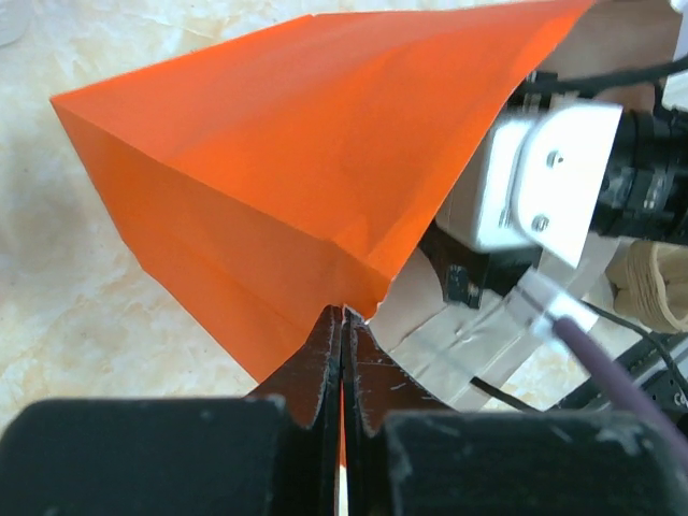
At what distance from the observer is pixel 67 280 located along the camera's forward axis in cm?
32.5

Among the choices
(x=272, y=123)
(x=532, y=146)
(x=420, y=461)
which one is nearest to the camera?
(x=420, y=461)

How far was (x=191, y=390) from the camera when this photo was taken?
0.35 meters

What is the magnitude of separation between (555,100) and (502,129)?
0.205 ft

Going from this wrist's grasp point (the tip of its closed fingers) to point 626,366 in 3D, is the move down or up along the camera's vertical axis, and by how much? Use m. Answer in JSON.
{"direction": "down", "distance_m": 0.109}

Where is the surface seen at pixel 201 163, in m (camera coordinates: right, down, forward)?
(-0.055, -0.036, 0.179)

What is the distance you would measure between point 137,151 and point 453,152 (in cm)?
13.4

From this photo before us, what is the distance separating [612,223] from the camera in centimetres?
20.5

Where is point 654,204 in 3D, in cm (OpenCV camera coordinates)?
(12.9, -2.2, 19.2)

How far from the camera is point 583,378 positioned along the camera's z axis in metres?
0.51

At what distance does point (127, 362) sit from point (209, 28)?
288 millimetres

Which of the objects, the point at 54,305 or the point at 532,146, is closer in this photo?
the point at 532,146

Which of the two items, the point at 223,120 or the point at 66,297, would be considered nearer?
the point at 223,120

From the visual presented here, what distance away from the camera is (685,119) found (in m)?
0.19

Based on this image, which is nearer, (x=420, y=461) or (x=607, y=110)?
(x=420, y=461)

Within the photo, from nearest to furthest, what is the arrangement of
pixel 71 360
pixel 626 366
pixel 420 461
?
pixel 420 461 → pixel 71 360 → pixel 626 366

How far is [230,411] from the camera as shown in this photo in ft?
0.11

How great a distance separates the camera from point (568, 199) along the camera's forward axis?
5.66 inches

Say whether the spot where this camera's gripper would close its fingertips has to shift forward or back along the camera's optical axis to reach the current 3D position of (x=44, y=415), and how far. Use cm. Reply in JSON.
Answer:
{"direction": "back", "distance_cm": 11.7}

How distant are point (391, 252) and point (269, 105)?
100mm

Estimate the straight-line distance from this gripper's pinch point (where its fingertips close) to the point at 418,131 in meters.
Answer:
0.07

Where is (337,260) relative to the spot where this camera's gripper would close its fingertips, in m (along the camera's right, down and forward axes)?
(-0.002, -0.019, -0.012)

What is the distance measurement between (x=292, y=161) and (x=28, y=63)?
0.977ft

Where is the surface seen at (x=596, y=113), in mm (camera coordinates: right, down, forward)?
(74, -43, 136)

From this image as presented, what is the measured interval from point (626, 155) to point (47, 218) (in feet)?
1.17

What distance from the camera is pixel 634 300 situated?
518mm

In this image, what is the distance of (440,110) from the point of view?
0.517 ft
